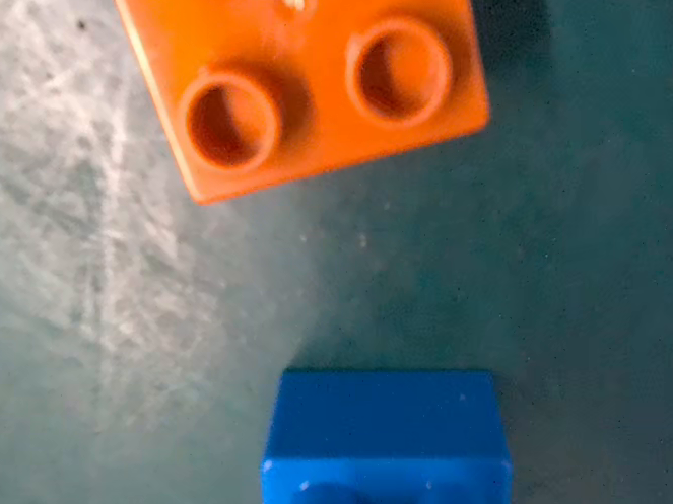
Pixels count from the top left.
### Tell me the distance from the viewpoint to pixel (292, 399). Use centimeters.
~9.6 cm

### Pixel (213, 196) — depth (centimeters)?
~7.5 cm

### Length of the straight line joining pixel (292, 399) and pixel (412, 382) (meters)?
~0.018 m

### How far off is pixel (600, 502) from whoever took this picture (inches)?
~4.3 in

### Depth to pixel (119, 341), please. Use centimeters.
~10.1 cm

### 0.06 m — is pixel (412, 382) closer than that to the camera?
no

